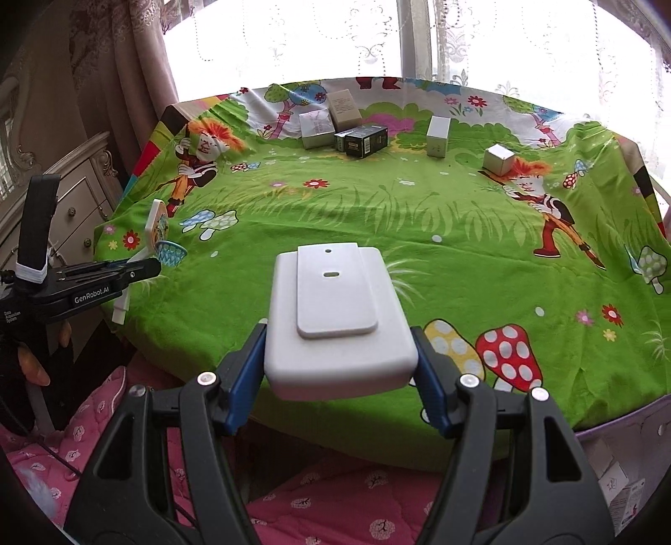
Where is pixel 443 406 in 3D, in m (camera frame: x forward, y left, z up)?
(0.066, -0.032, -0.045)

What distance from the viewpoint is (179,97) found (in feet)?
1.718

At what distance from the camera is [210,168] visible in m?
0.435

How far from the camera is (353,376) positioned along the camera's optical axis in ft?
0.282

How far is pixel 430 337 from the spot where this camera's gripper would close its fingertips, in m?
0.077

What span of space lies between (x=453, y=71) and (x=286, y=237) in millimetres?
560

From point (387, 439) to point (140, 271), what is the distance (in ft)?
0.792

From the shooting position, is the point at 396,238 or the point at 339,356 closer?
the point at 339,356

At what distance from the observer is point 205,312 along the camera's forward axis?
0.659 feet

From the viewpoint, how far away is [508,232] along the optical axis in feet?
0.797

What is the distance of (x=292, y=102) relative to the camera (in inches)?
21.18

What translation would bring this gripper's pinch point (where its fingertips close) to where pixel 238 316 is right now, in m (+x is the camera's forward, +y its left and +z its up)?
(0.068, 0.083, -0.009)

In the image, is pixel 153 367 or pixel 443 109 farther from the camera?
pixel 443 109

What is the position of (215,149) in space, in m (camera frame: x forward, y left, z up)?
(0.433, 0.244, 0.221)

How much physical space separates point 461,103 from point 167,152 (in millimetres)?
612

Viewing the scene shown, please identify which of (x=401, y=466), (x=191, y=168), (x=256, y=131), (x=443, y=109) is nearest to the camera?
(x=401, y=466)

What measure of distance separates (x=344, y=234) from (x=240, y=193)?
0.198 meters

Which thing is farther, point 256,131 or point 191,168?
point 256,131

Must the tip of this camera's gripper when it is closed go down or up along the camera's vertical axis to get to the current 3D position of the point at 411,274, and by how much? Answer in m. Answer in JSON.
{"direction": "up", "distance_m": 0.025}

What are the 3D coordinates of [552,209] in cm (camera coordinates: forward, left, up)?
(27.6, -31.2, 7.5)

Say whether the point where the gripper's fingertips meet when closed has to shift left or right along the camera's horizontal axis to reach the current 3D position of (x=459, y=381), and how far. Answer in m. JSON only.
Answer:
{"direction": "right", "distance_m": 0.038}

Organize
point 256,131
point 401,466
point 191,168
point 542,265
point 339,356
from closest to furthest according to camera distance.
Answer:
point 339,356 < point 401,466 < point 542,265 < point 191,168 < point 256,131

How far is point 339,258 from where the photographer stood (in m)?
0.128

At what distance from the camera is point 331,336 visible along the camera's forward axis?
0.306ft

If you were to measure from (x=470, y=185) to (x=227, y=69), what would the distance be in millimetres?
737

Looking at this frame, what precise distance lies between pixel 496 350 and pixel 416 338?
9.8cm

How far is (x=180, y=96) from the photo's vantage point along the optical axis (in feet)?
1.730
